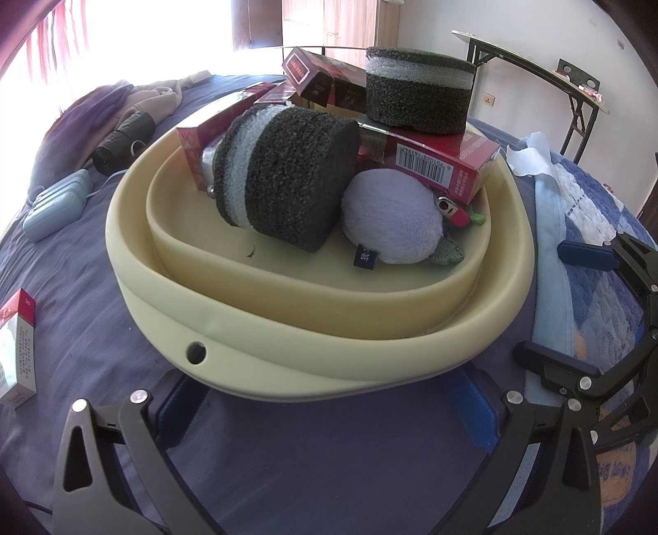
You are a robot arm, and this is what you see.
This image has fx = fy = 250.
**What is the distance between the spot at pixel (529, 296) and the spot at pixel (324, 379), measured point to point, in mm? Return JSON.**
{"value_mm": 137}

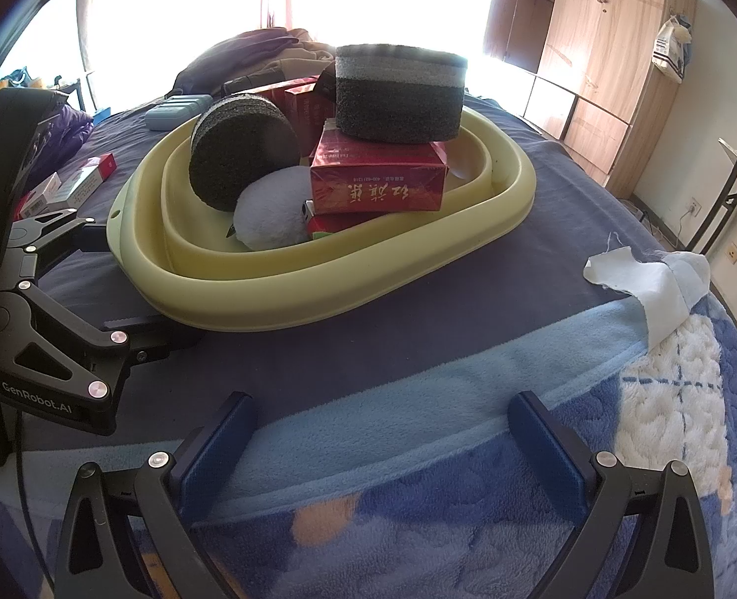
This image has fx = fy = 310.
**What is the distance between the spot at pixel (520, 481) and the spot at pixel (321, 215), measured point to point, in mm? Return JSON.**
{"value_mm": 136}

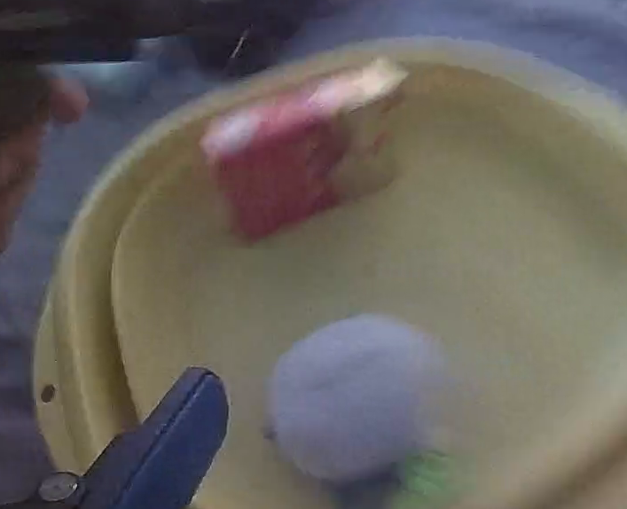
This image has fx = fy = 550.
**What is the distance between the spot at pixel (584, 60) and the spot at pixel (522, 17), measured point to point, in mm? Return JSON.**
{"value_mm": 86}

